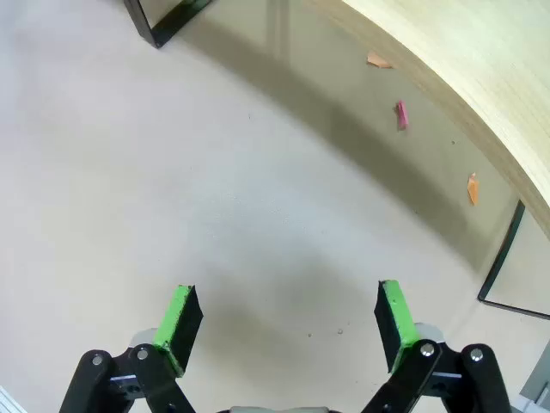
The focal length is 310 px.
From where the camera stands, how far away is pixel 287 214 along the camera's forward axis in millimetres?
241

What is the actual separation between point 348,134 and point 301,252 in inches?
4.14

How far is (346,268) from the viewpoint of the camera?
0.243 m

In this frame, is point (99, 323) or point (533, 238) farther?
point (533, 238)

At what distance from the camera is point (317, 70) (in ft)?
0.821

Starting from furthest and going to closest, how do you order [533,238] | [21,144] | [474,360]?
[533,238], [21,144], [474,360]

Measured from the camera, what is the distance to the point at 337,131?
248 mm

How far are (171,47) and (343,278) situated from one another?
0.817ft

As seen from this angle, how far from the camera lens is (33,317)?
0.215 meters

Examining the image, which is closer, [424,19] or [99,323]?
[424,19]

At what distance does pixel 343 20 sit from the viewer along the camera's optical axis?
0.331 feet

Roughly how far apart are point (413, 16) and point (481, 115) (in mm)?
44

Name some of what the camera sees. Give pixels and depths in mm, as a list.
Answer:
- board (481, 60): 94 mm

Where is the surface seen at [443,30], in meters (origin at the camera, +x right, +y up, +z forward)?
(0.064, 0.069, 0.091)

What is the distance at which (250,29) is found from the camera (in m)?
0.247

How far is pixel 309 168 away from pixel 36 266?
259 mm

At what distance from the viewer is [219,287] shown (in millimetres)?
233

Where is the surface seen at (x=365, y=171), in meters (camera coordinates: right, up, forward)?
(0.075, 0.034, 0.248)
